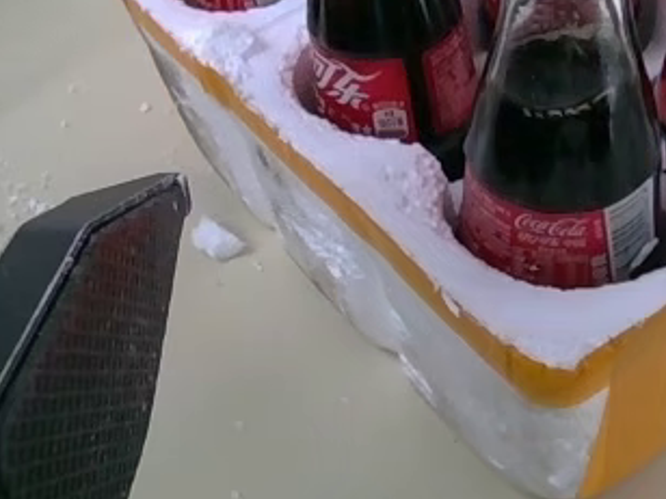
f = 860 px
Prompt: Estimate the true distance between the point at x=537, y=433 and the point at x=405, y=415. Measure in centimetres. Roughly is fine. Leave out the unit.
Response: 9

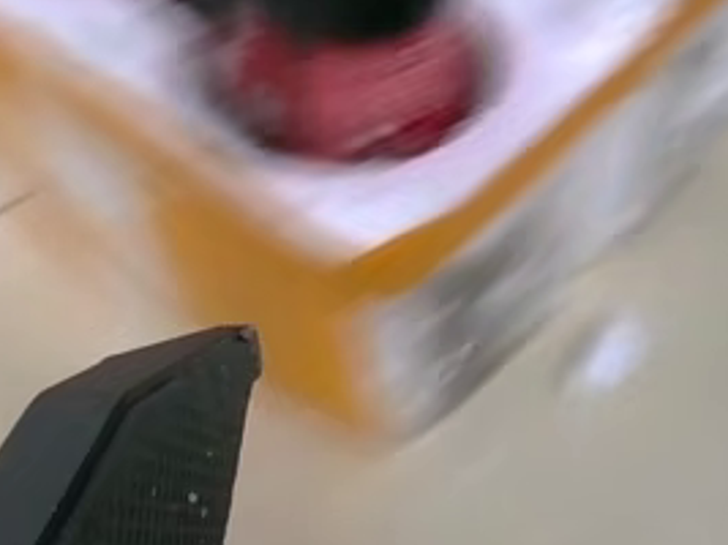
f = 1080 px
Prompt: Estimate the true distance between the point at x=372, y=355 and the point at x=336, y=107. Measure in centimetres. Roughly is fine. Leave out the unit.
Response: 5

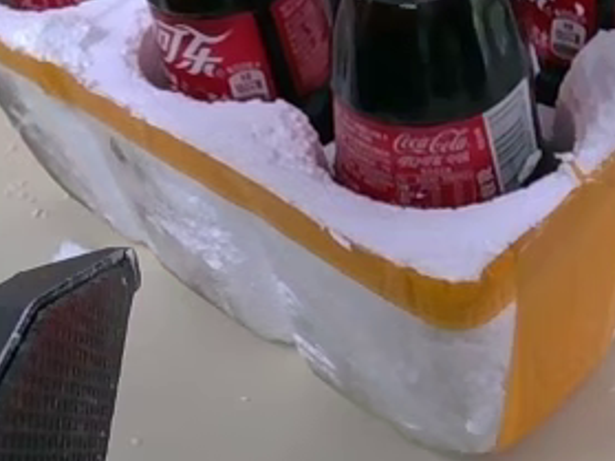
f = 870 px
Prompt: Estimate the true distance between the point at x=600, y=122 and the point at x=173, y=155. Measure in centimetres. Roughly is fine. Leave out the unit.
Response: 11

